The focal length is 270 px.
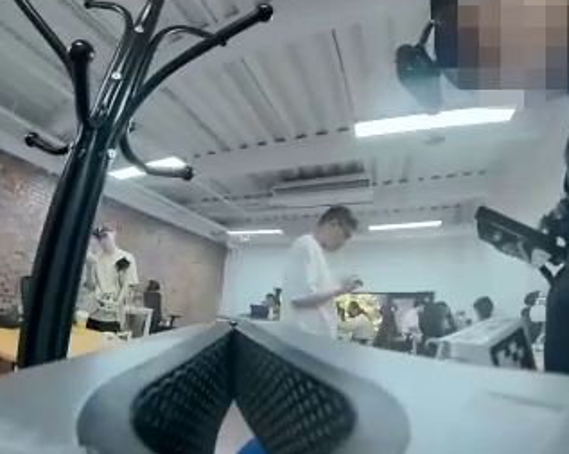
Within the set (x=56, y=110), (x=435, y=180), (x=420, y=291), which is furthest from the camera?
(x=420, y=291)

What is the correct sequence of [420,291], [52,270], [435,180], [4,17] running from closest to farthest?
1. [52,270]
2. [4,17]
3. [435,180]
4. [420,291]

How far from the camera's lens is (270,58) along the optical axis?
189.2 cm

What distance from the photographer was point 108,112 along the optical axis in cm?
24.4

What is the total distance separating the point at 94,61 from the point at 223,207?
321.2cm

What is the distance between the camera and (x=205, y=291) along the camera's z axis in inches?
217.24

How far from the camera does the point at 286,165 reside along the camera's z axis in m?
3.06

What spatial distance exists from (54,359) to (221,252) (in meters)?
5.62

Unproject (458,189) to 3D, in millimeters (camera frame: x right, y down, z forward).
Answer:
(2626, -489, 3874)

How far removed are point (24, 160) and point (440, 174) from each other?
5.67 metres

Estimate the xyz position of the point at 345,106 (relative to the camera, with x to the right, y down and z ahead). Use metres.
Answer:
(0.624, -1.138, 2.492)

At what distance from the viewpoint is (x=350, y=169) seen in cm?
377.0

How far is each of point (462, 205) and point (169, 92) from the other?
505.4cm

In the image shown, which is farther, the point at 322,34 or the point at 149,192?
the point at 149,192

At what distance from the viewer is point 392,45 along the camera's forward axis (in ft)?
5.77

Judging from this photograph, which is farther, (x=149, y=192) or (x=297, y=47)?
(x=149, y=192)

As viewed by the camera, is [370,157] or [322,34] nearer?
[322,34]

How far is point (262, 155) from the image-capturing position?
124.04 inches

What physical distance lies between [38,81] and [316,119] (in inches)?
117.44

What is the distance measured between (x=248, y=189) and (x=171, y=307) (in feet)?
8.84

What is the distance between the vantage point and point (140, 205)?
13.535 feet

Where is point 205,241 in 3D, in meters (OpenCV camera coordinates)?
(-1.612, 0.325, 5.474)

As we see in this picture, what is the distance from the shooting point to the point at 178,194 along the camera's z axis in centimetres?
435.1
